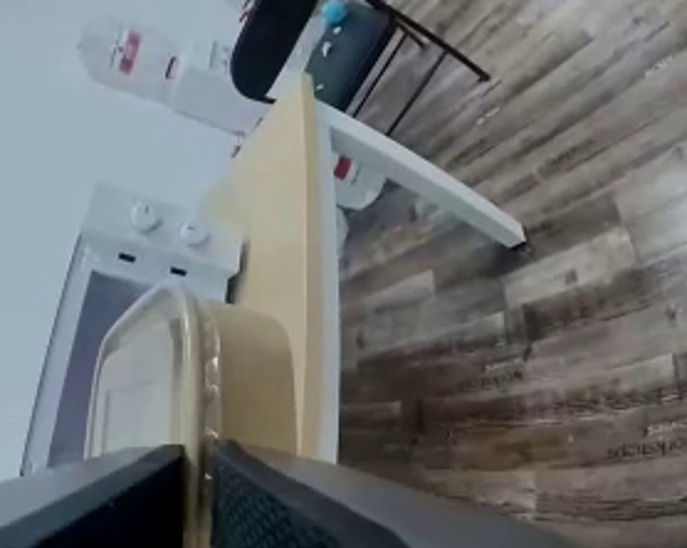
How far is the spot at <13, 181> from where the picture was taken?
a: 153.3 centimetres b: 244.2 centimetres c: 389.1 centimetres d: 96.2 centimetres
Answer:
d
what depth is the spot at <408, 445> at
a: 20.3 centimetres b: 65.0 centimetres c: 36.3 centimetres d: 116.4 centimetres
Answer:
d
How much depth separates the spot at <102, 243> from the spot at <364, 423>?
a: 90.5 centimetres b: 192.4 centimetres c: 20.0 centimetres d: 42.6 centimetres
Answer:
a
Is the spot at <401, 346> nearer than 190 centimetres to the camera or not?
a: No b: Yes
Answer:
b
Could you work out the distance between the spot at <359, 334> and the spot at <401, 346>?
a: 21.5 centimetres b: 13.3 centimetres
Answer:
a
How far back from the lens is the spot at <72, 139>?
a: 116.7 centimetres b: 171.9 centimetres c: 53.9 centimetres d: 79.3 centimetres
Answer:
a
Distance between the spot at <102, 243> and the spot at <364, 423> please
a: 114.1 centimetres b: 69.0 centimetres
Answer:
a
